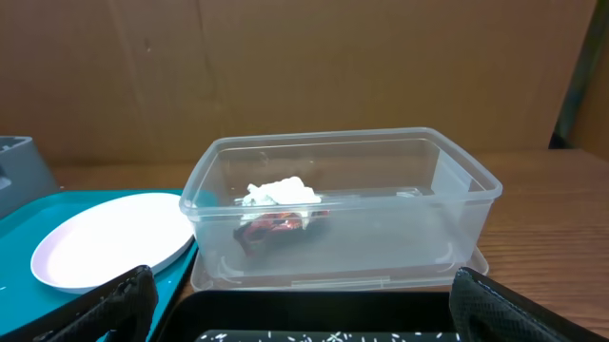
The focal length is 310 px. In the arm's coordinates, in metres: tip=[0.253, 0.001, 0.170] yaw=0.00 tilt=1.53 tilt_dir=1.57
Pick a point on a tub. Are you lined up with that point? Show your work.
Tub: pixel (457, 218)
Spot straight below the gripper: below the picture
Error right in the picture ≈ 0.145 m
Error up in the picture ≈ 0.177 m
Picture right, in the arm's axes = (cos(yaw), sin(yaw)) = (cos(0.00), sin(0.00)) = (1.000, 0.000)
Picture up, in the arm's axes = (-sin(yaw), cos(yaw)) = (0.000, 1.000)
Move = error right × picture right + error up × picture up = 0.145 × (1.000, 0.000) + 0.177 × (0.000, 1.000) = (0.145, 0.177) m
Goal = tip + move = (0.253, 0.001) + (0.145, 0.177) = (0.398, 0.178) m
Length of the move = √(0.145² + 0.177²) = 0.229 m
Lined up (within 0.02 m)? 0.229 ≥ 0.02, so no
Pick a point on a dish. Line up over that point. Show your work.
Dish: pixel (105, 241)
Spot straight below the gripper: below the picture
Error right in the picture ≈ -0.263 m
Error up in the picture ≈ 0.240 m
Picture right, in the arm's axes = (cos(yaw), sin(yaw)) = (cos(0.00), sin(0.00)) = (1.000, 0.000)
Picture up, in the arm's axes = (-sin(yaw), cos(yaw)) = (0.000, 1.000)
Move = error right × picture right + error up × picture up = -0.263 × (1.000, 0.000) + 0.240 × (0.000, 1.000) = (-0.263, 0.240) m
Goal = tip + move = (0.253, 0.001) + (-0.263, 0.240) = (-0.010, 0.241) m
Length of the move = √((-0.263)² + 0.240²) = 0.356 m
Lined up already (within 0.02 m)? 0.356 ≥ 0.02, so no
